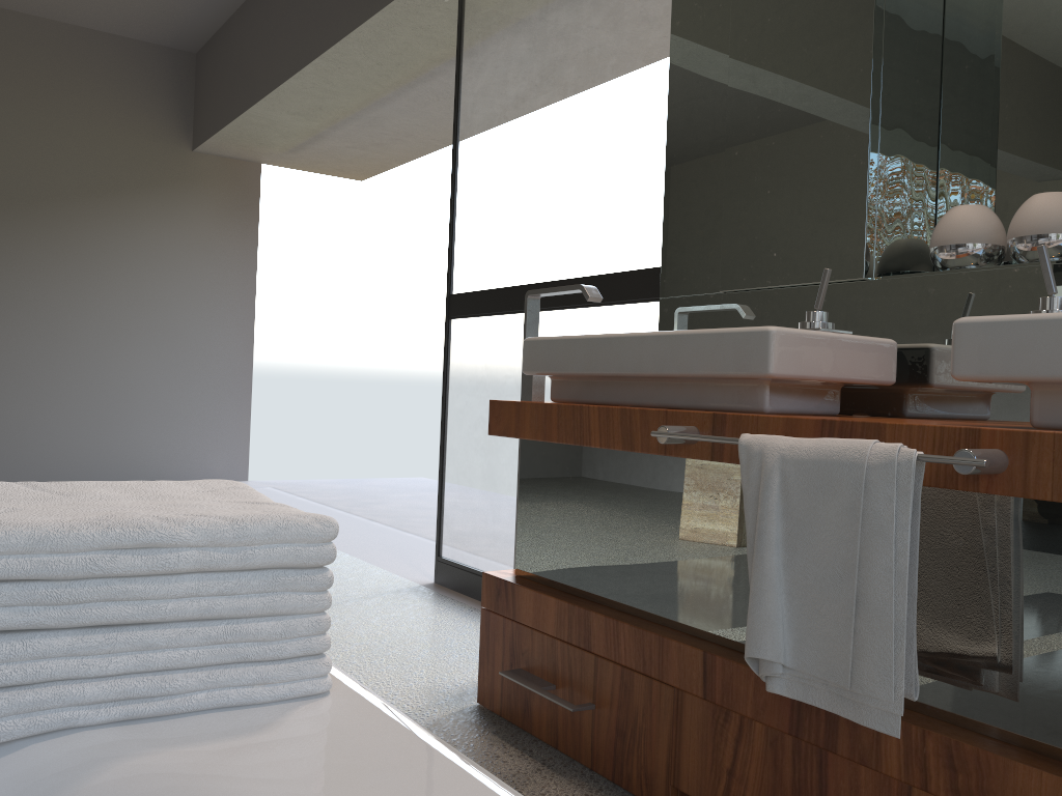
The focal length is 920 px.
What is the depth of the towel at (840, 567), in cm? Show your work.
Edges: (855, 438), (855, 723)
Real size ≈ 39.1 cm
Size in pixels = 723 - 438 = 285 px
Depth = focal length * real size / size in pixels = 920 * 39.1 / 285 = 126.2 cm
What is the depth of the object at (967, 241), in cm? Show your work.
Edges: (930, 239), (1006, 239)
Real size ≈ 14.7 cm
Size in pixels = 1006 - 930 = 76 px
Depth = focal length * real size / size in pixels = 920 * 14.7 / 76 = 177.9 cm
